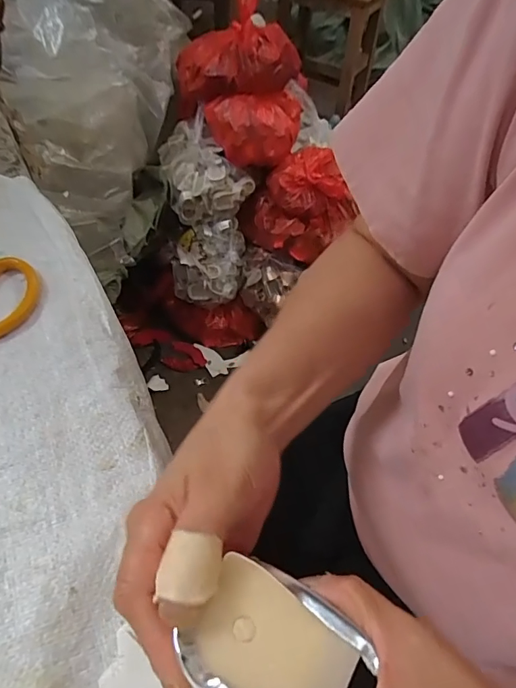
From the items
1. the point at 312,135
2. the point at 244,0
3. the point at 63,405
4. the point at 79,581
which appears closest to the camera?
the point at 79,581

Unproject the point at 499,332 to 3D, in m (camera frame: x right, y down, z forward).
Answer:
(0.105, -0.004, 0.201)

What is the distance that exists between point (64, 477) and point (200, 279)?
0.881 m

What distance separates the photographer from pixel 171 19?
3.818 feet

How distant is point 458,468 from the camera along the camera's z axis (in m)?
0.230

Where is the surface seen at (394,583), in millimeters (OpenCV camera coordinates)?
(90, 159, 288)

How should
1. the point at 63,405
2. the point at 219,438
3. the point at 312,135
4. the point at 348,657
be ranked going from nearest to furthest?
the point at 348,657
the point at 219,438
the point at 63,405
the point at 312,135

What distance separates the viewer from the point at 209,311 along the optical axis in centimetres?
122.3

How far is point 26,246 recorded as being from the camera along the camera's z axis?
0.400 metres

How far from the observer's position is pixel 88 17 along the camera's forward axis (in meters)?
0.935

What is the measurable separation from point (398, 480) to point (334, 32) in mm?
2781

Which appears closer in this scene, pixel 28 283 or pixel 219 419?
pixel 219 419

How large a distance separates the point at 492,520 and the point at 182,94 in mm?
1175

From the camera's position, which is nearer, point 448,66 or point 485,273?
point 485,273

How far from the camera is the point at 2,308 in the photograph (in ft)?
1.159

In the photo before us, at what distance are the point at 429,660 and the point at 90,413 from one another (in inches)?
9.65

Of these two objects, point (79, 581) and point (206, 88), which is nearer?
point (79, 581)

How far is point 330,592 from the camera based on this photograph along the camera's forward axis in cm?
16.8

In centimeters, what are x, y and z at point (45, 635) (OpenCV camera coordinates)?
(-10.9, 15.0, 21.7)

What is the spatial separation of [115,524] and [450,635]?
0.665 feet

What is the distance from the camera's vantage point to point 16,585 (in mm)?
232

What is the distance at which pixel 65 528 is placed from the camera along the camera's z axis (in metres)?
0.256

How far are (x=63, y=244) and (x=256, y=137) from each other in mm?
779
